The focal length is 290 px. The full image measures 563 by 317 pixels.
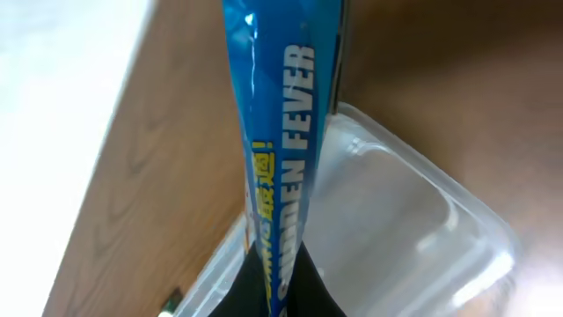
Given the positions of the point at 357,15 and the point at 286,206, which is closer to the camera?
the point at 286,206

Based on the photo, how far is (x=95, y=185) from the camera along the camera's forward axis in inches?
21.05

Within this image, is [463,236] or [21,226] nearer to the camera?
[463,236]

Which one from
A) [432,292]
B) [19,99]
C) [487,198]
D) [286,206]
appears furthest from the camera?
[19,99]

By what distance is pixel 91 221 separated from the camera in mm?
544

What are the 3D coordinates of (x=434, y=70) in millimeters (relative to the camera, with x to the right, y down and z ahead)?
(131, -73, 239)

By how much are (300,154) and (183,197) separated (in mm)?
375

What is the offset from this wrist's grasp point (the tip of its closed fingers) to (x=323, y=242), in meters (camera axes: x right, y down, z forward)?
(0.046, 0.053, 0.200)

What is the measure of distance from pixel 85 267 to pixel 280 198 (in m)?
0.665

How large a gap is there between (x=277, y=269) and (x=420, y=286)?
0.236 m

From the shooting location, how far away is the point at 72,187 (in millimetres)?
527

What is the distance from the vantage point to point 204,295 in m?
0.282

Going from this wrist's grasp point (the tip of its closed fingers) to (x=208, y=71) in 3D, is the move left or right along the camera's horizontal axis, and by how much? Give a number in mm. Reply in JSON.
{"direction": "left", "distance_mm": 93}

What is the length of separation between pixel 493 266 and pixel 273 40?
0.845ft

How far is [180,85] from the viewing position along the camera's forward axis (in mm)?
405

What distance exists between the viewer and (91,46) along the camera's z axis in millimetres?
402

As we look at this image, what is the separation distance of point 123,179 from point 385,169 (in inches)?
16.78

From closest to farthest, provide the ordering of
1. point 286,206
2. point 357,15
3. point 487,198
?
point 286,206 → point 487,198 → point 357,15

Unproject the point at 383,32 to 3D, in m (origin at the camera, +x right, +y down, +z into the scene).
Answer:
(0.096, -0.114, 0.260)

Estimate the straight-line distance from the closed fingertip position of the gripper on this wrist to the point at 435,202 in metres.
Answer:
0.197

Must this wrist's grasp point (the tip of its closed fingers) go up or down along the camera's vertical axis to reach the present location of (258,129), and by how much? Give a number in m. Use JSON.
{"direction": "up", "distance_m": 0.041}

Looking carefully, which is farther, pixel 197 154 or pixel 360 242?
pixel 197 154

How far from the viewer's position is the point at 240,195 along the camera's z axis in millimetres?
352

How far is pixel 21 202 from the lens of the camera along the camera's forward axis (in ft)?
1.570

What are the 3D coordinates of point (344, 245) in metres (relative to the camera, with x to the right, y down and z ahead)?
(0.065, 0.087, 0.283)

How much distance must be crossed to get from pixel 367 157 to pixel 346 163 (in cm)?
2.1

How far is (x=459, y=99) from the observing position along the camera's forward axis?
230mm
